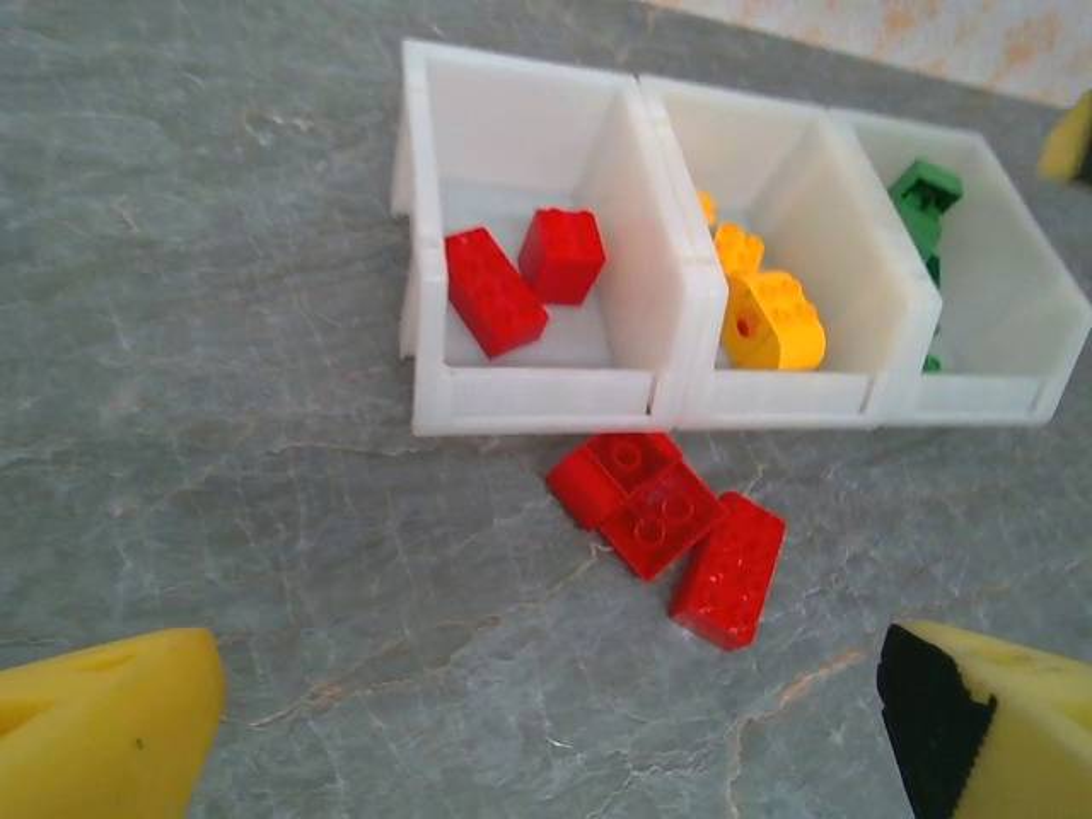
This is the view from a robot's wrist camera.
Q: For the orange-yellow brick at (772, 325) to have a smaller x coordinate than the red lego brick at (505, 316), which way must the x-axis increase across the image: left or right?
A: Left.
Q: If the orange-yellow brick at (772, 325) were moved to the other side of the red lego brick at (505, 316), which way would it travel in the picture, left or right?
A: Left.
